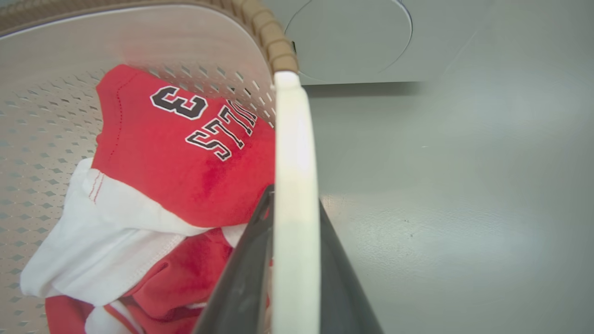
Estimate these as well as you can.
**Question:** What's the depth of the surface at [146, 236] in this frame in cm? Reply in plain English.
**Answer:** The camera is 14.4 cm from the surface at [146, 236].

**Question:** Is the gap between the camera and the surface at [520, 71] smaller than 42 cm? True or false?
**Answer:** True.

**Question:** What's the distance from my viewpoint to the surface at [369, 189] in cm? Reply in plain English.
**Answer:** The camera is 21.8 cm from the surface at [369, 189].

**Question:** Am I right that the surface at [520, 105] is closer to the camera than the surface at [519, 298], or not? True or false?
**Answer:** False.

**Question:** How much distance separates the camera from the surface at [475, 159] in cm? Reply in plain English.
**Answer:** I'd say 20.6 cm.

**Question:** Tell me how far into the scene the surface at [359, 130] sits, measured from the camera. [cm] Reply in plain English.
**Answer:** I'd estimate 23.1 cm.

